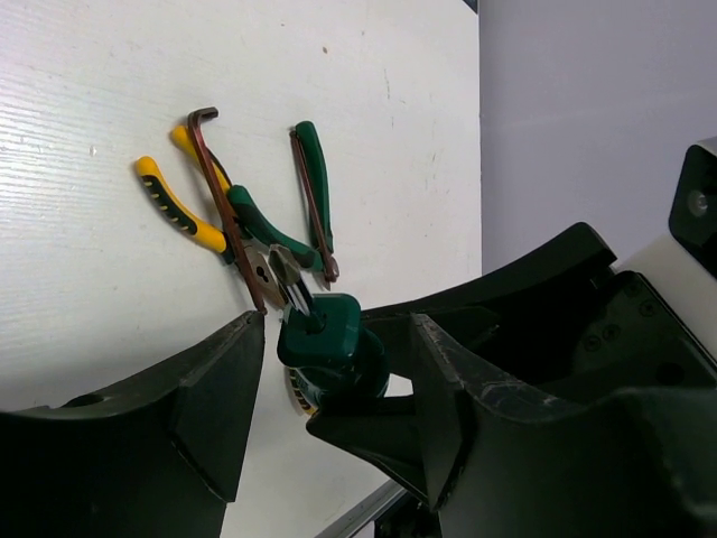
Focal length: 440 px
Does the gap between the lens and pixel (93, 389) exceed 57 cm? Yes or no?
no
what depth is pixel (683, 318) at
approx. 15.0 cm
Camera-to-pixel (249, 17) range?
approx. 35.5 cm
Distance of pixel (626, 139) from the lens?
approx. 64.2 cm
